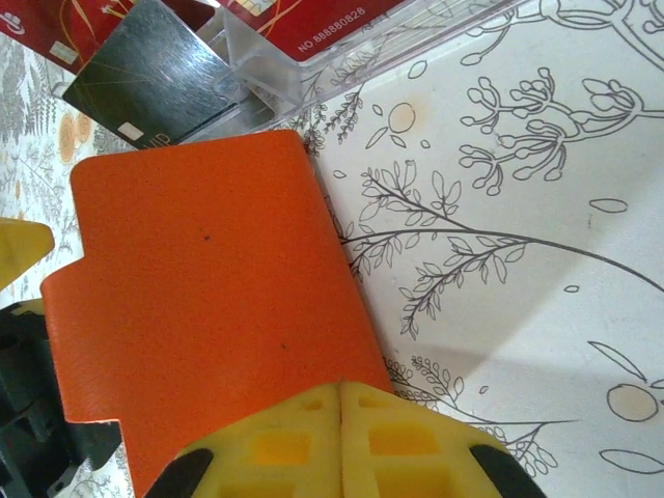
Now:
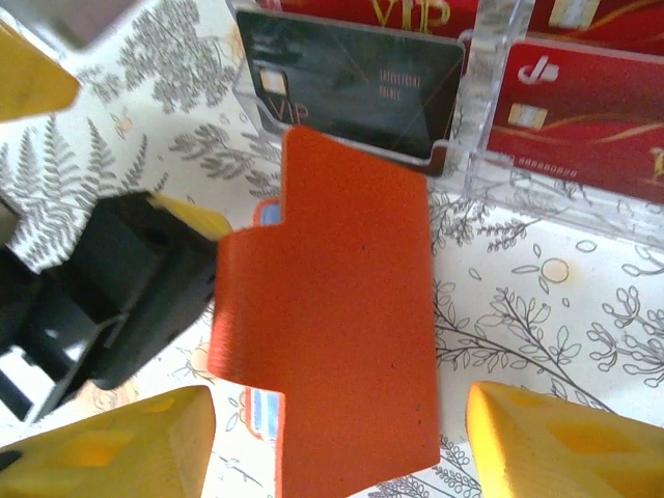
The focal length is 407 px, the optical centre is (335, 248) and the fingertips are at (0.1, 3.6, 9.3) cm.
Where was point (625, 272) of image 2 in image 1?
[466, 67]
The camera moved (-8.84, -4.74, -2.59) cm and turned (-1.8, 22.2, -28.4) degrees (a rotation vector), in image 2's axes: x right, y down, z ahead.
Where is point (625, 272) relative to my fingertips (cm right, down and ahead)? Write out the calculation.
In image 1: (466, 67)
Lens distortion: small
Corrected for the turn = (466, 67) rotated by (1.8, -22.2, 28.4) degrees = (378, 109)
Shift in x = 378 − 625 = -247 px
Pixels from centre = 378 − 335 = 43 px
Depth = (focal length × move right − pixels from centre × move ahead) / shift = (407 × (-8.84) − 43 × (-2.59)) / (-247) = (-3597.88 − (-111.37)) / (-247) = -3486.51 / (-247) = 14.1 cm
Right of the camera ≈ 10.2 cm
Down from the camera ≈ 0.8 cm
From the fingertips = (right, down, depth) − fingertips = (10.2, 0.8, 14.1) − (0.1, 3.6, 9.3) = (10.1, -2.8, 4.8) cm
Between the fingers? no
